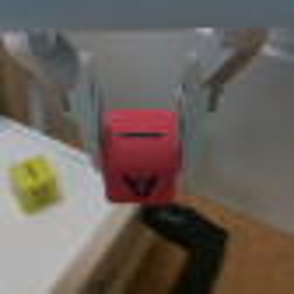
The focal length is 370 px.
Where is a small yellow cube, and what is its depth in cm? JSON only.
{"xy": [29, 183], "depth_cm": 34.1}
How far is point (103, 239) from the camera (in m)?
0.308
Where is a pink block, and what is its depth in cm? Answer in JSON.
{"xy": [141, 162], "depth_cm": 18.2}
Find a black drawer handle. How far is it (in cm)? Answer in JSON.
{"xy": [190, 232], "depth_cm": 31.7}
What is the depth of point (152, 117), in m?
0.196
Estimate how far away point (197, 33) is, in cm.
40.0
